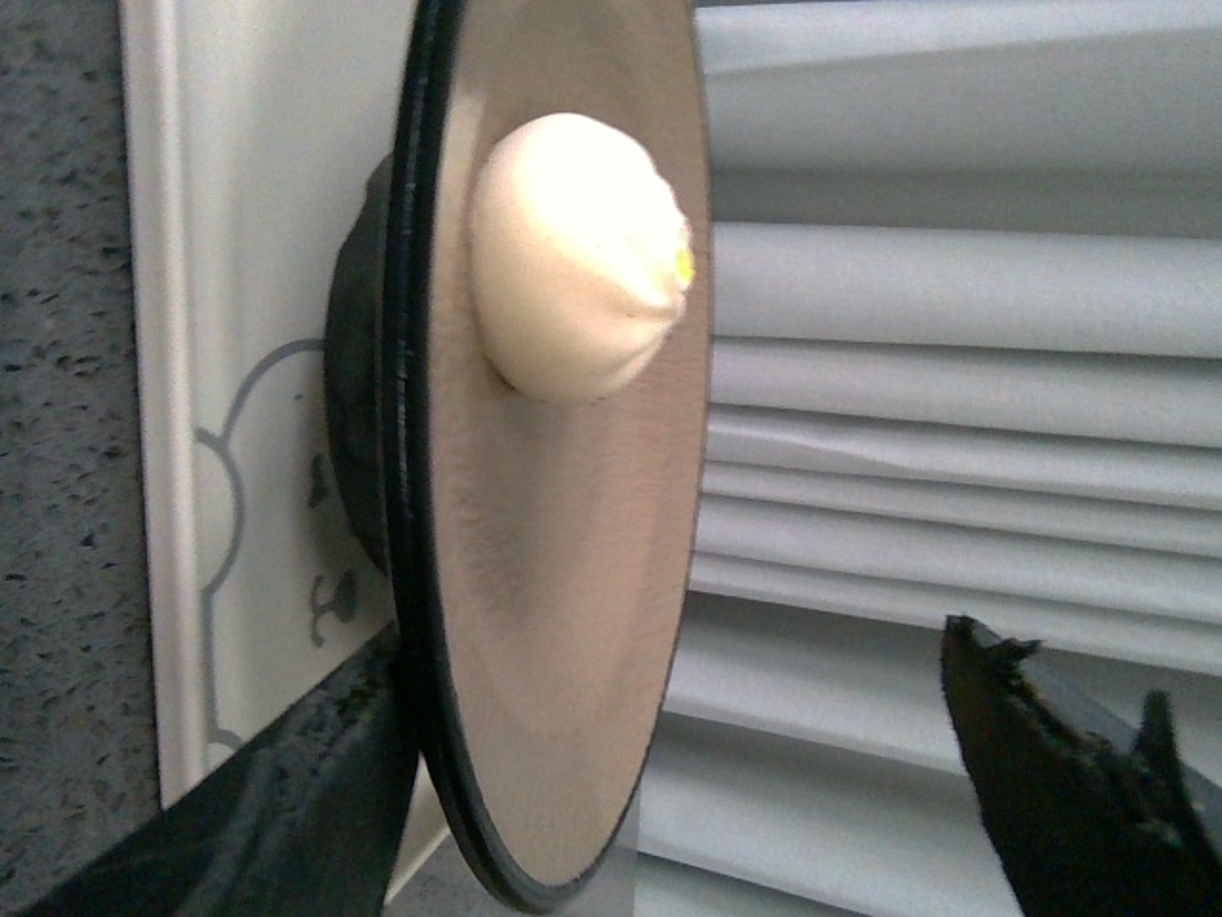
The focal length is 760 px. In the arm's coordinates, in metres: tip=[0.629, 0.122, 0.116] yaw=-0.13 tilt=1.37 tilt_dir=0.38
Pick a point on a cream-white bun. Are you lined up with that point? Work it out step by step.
Cream-white bun: at (583, 268)
Where the gripper would land, going straight down: (199, 602)
Offset right in the picture: about 0.034 m
Offset up in the picture: about 0.057 m
Picture right, in the arm's axes = (cos(yaw), sin(yaw)) = (cos(-0.13), sin(-0.13)) = (0.992, -0.130)
Picture up, in the arm's axes = (-sin(yaw), cos(yaw)) = (0.130, 0.992)
Move = offset right * picture right + offset up * picture up = 0.034 * (0.992, -0.130) + 0.057 * (0.130, 0.992) = (0.041, 0.052) m
Target = tip + move = (0.629, 0.122) + (0.041, 0.052) = (0.670, 0.174) m
Distance to move = sqrt(0.041^2 + 0.052^2) = 0.066 m
Lined up (within 0.02 m)? 0.066 >= 0.02, so no
